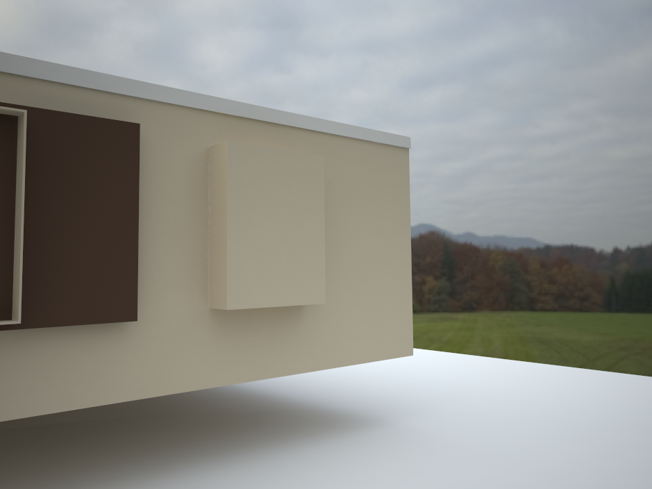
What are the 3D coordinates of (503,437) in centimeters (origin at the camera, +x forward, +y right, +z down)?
(617, 174, 190)

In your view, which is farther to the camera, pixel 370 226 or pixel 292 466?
pixel 370 226

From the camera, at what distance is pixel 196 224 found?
5.03 m

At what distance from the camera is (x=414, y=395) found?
322 inches

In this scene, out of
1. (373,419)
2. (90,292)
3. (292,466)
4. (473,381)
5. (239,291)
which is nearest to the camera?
(90,292)

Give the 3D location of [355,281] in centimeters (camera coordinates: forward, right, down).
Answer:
(624, 29, 37)

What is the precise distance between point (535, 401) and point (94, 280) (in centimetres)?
571

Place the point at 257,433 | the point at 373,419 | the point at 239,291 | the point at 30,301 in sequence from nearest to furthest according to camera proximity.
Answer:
1. the point at 30,301
2. the point at 239,291
3. the point at 257,433
4. the point at 373,419

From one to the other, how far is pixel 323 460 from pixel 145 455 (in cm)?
163

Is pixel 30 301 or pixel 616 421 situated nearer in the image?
pixel 30 301

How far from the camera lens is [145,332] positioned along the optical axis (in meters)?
4.70

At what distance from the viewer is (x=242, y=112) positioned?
5346 mm

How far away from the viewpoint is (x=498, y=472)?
516 centimetres

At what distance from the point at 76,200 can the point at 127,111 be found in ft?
2.77

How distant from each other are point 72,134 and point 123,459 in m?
2.99

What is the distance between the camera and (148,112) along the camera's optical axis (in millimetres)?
4756

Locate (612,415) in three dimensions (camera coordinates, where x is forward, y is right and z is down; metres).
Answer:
(7.04, 3.21, 1.91)

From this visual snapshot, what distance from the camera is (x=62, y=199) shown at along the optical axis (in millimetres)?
4177

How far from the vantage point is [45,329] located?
4.21 metres

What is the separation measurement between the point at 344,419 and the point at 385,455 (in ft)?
4.35

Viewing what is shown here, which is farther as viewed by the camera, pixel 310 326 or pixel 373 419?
pixel 373 419

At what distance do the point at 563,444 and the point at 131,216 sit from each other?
4.46m

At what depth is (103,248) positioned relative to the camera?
437cm
